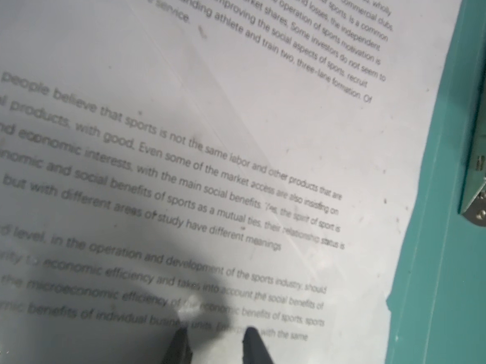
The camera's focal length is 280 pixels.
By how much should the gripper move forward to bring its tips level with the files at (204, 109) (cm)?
4.1 centimetres
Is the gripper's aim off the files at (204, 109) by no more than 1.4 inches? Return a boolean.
false
